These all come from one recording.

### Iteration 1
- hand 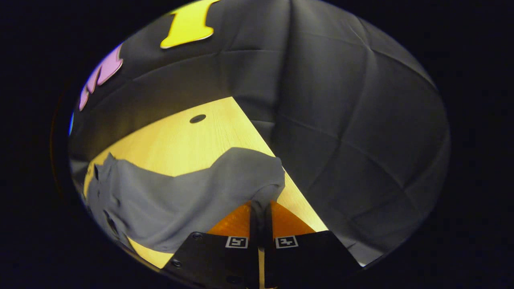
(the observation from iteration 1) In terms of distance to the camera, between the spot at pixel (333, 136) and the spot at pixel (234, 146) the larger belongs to the spot at pixel (333, 136).

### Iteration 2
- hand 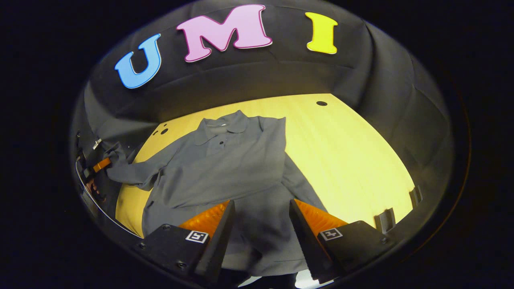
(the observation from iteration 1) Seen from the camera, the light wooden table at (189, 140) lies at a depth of 264 mm.
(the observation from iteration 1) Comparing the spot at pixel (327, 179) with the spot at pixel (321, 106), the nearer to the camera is the spot at pixel (321, 106).
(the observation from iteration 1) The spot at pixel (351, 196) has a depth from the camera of 337 mm.
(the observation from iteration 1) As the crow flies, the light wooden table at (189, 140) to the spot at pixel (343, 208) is 581 mm.
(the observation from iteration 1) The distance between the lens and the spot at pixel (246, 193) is 153 mm.
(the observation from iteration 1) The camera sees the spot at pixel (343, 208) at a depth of 372 mm.
